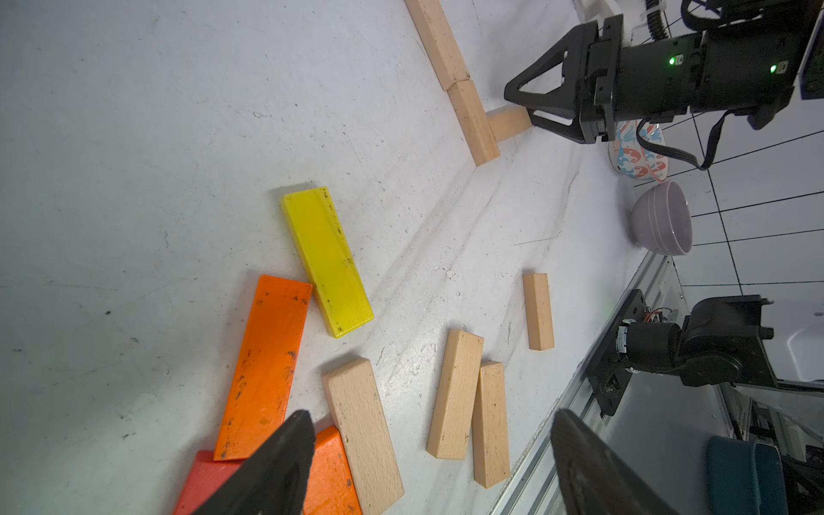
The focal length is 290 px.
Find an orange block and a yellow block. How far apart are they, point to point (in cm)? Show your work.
Orange block: at (264, 371), depth: about 15.7 cm
Yellow block: at (310, 211), depth: about 18.2 cm
Offset in the image plane: about 8.6 cm
Depth offset = 18.2 - 15.7 = 2.5 cm
Straight-line distance = sqrt(offset in the image plane^2 + depth offset^2) = sqrt(8.6^2 + 2.5^2) = 9.0 cm
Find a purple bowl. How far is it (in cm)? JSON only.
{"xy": [659, 219], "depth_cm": 44.4}
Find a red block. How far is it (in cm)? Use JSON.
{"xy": [210, 473], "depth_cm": 13.9}
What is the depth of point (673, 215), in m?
0.488
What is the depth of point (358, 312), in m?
0.191
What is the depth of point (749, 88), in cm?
21.1
